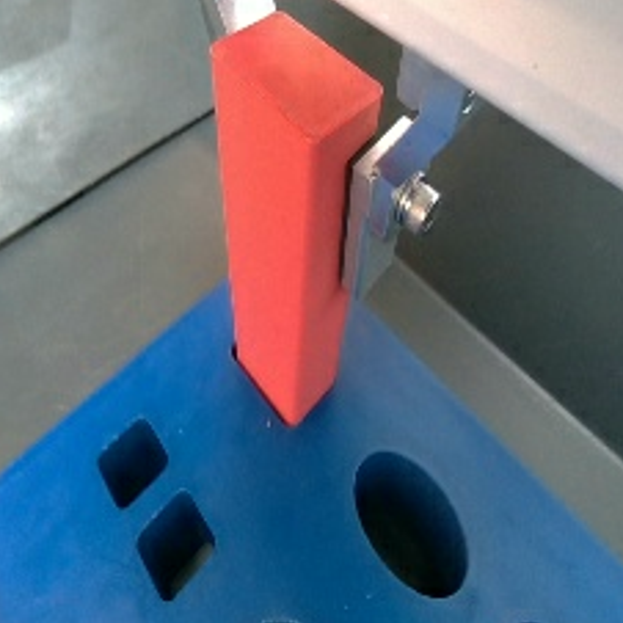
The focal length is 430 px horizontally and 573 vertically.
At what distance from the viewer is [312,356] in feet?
0.51

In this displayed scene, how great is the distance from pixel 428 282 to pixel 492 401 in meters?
0.07

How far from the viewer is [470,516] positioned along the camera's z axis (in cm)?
16.1

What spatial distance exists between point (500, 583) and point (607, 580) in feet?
0.12

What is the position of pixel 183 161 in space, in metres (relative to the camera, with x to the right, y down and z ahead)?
(-0.102, -0.090, 0.337)

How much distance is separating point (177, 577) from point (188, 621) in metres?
0.05

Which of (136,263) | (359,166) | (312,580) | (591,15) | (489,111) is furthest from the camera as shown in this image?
(136,263)

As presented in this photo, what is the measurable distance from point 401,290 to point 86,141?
248mm

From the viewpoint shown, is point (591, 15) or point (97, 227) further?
point (97, 227)

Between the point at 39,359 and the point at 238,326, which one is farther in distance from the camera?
the point at 39,359

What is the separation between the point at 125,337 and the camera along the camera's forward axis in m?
0.26

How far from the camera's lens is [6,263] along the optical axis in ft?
0.94

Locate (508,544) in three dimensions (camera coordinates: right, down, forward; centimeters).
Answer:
(7.0, 6.2, 15.7)

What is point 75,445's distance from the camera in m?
0.17

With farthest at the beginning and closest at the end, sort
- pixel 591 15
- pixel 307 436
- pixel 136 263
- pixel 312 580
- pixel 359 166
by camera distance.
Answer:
pixel 136 263 → pixel 307 436 → pixel 312 580 → pixel 359 166 → pixel 591 15

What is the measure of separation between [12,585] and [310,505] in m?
0.11

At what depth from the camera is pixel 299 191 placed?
0.355 feet

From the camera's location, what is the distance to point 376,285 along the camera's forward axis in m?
0.28

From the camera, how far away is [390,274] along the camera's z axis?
0.28 metres

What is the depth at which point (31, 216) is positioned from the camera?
0.30 m

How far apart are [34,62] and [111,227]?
0.360 feet

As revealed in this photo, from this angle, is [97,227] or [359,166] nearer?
[359,166]

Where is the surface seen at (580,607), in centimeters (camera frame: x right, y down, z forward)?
(8.9, 7.4, 14.7)
